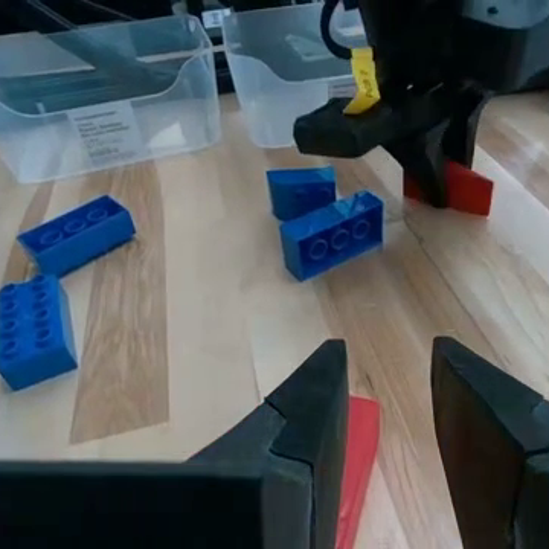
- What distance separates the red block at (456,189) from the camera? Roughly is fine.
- 0.34 m
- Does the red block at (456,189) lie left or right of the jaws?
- right
